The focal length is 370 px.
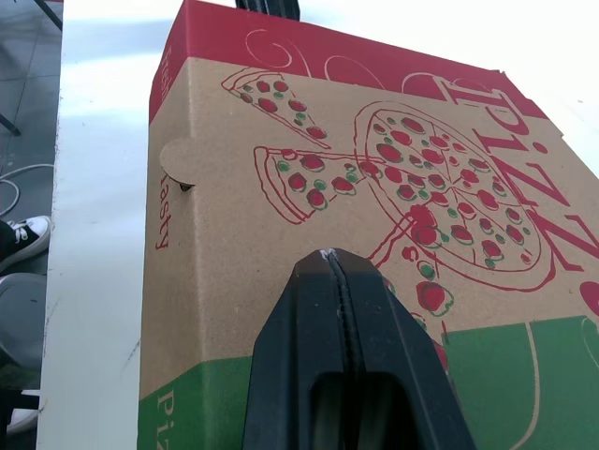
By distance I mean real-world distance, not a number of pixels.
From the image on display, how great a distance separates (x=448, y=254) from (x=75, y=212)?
217 millimetres

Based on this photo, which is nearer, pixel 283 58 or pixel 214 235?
pixel 214 235

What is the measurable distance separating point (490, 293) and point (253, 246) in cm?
8.2

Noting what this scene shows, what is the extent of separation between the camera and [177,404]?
88 millimetres

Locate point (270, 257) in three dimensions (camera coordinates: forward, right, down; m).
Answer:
(0.107, -0.009, 0.009)

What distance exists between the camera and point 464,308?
0.117 metres

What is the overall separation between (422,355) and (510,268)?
0.301 feet

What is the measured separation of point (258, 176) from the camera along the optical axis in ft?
0.403

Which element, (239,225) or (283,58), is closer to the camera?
(239,225)

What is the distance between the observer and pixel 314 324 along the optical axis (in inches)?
2.57

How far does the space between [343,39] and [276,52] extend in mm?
48

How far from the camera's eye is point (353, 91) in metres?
0.172

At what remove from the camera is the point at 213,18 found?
16.7 cm

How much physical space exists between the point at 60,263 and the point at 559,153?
285 millimetres

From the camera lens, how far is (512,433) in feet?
0.327

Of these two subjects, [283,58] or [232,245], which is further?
[283,58]

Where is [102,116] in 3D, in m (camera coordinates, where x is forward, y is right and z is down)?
(0.276, -0.152, -0.084)

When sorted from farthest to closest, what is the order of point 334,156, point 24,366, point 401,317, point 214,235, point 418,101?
point 24,366 → point 418,101 → point 334,156 → point 214,235 → point 401,317

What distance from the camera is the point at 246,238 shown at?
4.25 inches

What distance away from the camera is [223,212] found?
0.363 ft

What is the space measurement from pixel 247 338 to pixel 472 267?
83 millimetres

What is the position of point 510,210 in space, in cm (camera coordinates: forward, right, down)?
(15.5, 8.9, -0.7)

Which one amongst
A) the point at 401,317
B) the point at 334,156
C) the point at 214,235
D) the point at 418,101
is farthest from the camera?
the point at 418,101
